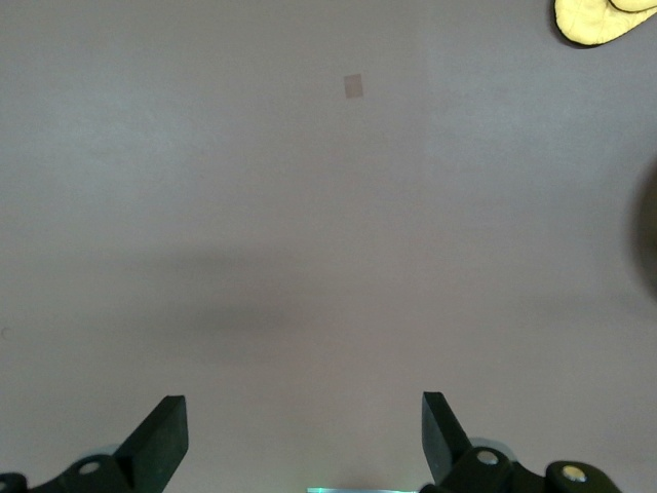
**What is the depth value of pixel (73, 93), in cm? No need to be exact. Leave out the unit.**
57

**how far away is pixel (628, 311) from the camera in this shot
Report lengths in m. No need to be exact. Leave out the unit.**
0.57

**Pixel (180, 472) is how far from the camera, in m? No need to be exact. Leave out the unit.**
0.68

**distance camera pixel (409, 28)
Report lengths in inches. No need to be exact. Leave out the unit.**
20

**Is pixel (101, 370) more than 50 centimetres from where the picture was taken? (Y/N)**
Y

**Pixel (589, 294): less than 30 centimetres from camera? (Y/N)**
N

